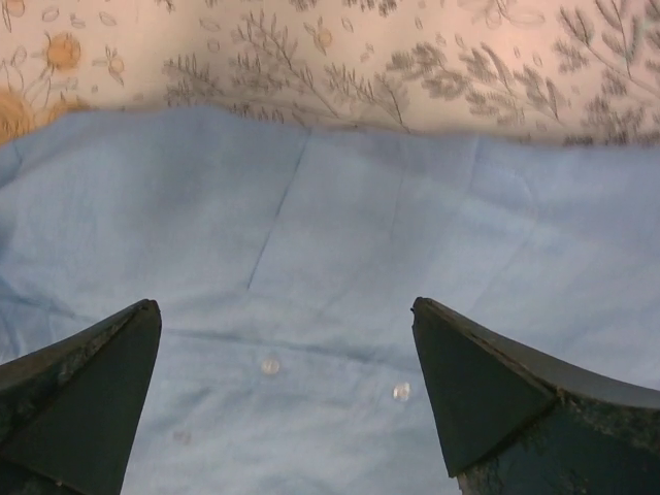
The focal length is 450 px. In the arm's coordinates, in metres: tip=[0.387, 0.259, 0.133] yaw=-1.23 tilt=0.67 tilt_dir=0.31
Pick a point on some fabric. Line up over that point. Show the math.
Fabric: pixel (282, 227)
Spot straight below the gripper: (282, 240)
Gap right in the image ≈ 0.000 m
Gap up in the image ≈ 0.009 m
Image right, in the arm's axes = (cos(yaw), sin(yaw)) = (cos(-1.23), sin(-1.23)) = (0.334, -0.942)
Image up, in the arm's axes = (-sin(yaw), cos(yaw)) = (0.942, 0.334)
Move = gap right * image right + gap up * image up = 0.000 * (0.334, -0.942) + 0.009 * (0.942, 0.334) = (0.008, 0.003) m
Target = tip + move = (0.387, 0.259) + (0.008, 0.003) = (0.395, 0.262) m
Length of the move = sqrt(0.008^2 + 0.003^2) = 0.009 m
Lined up already (within 0.02 m)? 0.009 < 0.02, so yes
